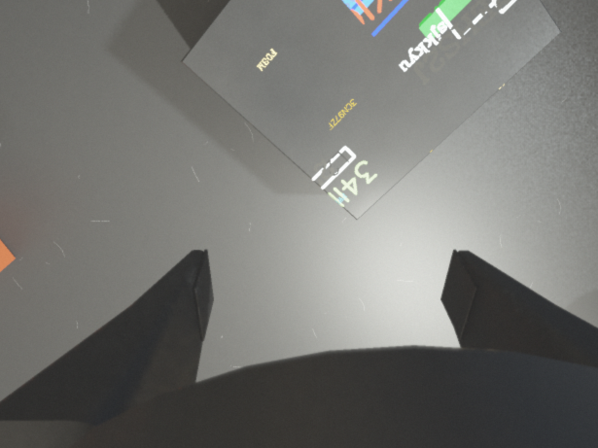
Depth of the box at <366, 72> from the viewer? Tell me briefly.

I'd estimate 19.4 cm.

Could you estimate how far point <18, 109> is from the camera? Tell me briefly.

Maybe 23.0 cm.

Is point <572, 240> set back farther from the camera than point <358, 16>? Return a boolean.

true

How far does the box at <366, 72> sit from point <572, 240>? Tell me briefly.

I get 20.7 cm.

